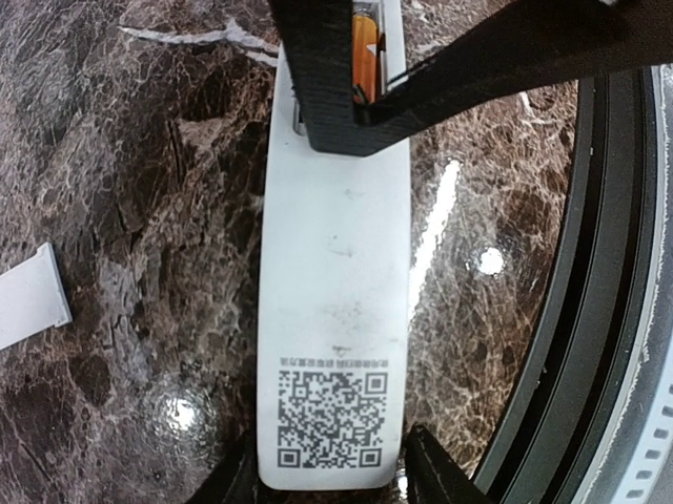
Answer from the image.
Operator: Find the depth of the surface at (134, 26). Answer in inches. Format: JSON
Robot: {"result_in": 4.1}
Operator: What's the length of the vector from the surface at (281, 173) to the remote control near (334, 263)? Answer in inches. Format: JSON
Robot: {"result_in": 1.0}
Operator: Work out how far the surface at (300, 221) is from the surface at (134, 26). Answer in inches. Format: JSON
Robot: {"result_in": 4.1}
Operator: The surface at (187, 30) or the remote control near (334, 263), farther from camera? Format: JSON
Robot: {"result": "surface at (187, 30)"}
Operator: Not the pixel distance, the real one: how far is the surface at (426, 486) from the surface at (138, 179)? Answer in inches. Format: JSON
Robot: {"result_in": 4.6}
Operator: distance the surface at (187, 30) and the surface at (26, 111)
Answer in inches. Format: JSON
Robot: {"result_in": 2.8}
